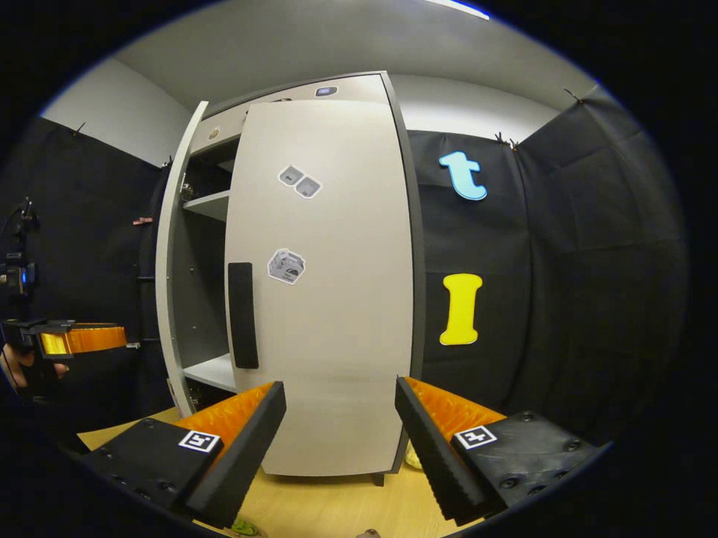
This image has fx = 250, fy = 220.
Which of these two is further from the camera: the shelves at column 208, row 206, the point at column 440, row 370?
It's the point at column 440, row 370.
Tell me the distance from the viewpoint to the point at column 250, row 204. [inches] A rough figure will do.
It's 13 inches away.
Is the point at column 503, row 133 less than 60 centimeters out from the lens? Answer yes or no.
No
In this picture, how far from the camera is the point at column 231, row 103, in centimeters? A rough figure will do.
43 centimeters, roughly.
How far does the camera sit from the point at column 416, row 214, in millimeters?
About 332 millimeters.
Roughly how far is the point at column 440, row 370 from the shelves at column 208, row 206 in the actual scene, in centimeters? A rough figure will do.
I'd say 106 centimeters.
